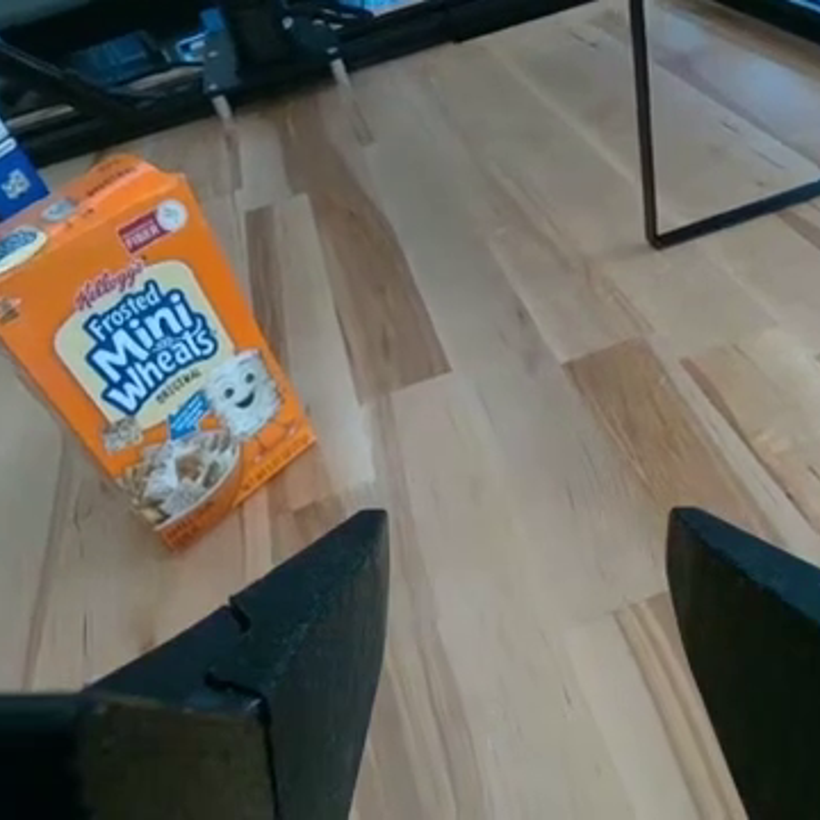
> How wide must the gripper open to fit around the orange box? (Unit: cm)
7.3
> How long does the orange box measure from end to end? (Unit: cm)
12.6
